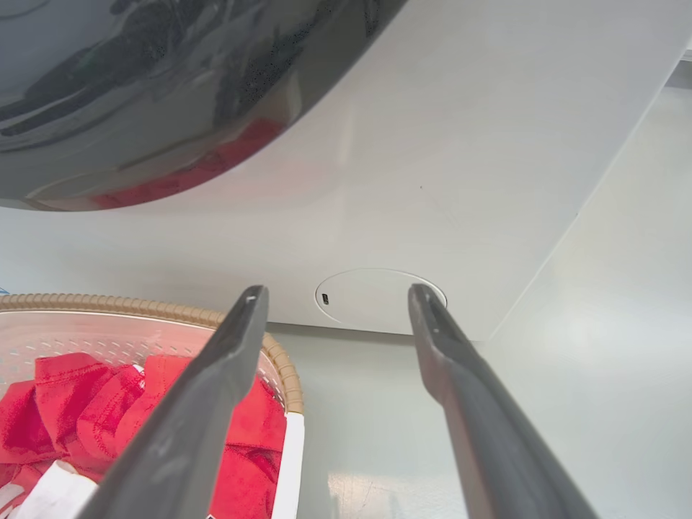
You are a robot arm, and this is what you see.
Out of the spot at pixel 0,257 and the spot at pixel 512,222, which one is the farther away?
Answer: spot at pixel 0,257
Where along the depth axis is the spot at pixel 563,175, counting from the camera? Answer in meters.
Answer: 0.189
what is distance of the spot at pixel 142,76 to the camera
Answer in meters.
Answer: 0.146
